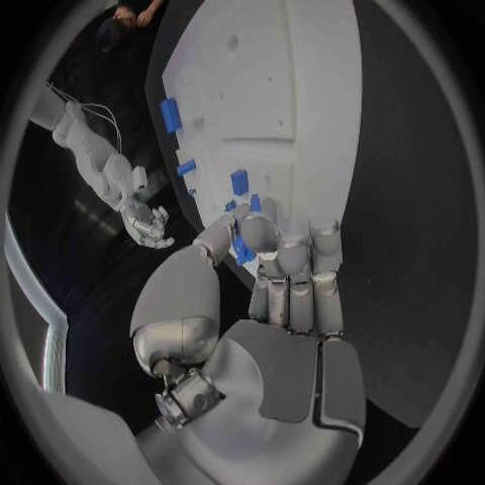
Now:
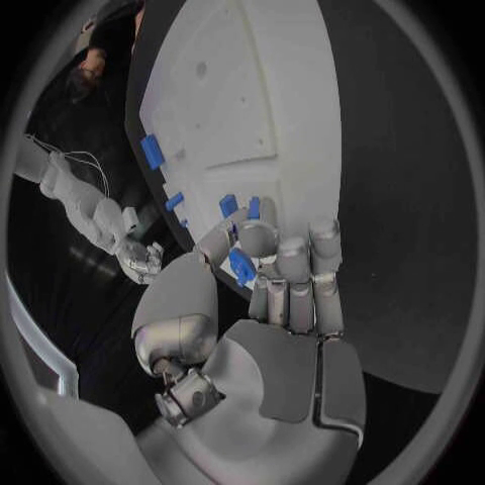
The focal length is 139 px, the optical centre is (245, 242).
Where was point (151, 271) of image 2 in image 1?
[153, 233]
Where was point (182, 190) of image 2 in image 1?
[195, 158]
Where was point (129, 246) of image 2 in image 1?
[135, 205]
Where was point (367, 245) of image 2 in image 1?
[368, 250]
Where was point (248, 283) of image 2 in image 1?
[247, 264]
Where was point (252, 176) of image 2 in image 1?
[267, 155]
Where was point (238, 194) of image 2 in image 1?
[251, 171]
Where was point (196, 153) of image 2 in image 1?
[215, 123]
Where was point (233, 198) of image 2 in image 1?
[245, 174]
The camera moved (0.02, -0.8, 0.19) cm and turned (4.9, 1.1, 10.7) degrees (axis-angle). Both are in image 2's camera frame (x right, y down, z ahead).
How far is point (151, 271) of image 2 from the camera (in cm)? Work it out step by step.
Match in image 1: (153, 233)
Lens distortion: too large to triangulate
Estimated depth ≈ 28.9 cm
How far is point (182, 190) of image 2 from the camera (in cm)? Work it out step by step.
Match in image 1: (195, 158)
Lens distortion: too large to triangulate
Estimated depth ≈ 24.5 cm
